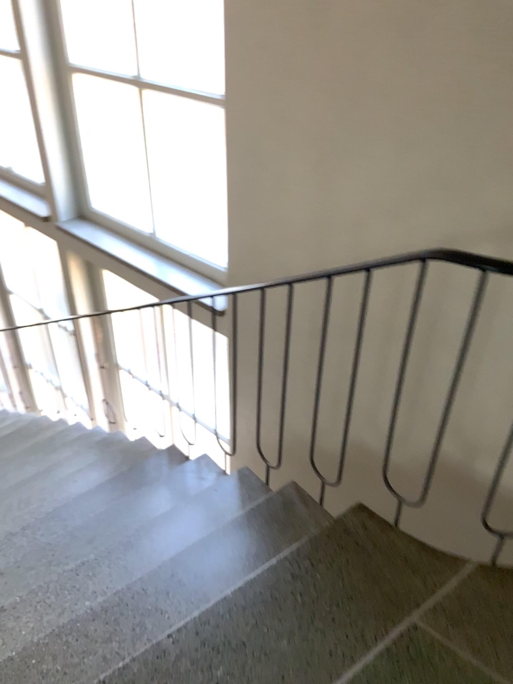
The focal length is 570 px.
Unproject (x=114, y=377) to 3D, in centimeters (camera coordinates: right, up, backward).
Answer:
(-89, -27, -364)

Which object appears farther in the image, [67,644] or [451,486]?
[451,486]

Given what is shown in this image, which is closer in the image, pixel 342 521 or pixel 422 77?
pixel 422 77

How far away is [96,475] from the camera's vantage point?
9.55 ft

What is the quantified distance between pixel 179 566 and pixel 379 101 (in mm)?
1595

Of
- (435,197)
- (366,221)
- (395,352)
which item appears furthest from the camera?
(395,352)

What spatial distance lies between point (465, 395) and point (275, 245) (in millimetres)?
928

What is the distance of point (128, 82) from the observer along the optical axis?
9.53 feet

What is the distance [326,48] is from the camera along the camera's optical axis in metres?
1.80

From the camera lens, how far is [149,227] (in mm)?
3289

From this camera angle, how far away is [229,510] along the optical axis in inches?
86.5

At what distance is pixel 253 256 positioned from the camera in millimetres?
2439

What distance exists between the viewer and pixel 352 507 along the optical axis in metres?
1.89

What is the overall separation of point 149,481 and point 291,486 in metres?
0.76

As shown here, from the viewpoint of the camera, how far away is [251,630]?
1.48 metres

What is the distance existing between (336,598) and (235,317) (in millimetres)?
1403

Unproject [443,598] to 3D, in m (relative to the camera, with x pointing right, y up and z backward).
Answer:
(0.51, -0.72, -1.57)

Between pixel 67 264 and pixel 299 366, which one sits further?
pixel 67 264

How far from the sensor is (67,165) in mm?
3523

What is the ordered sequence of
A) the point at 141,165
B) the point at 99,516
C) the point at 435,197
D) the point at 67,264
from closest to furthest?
the point at 435,197 → the point at 99,516 → the point at 141,165 → the point at 67,264

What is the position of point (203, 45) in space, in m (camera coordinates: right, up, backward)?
(-0.23, 1.25, -2.47)

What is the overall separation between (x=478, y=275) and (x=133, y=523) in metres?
1.59

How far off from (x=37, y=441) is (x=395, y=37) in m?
3.41
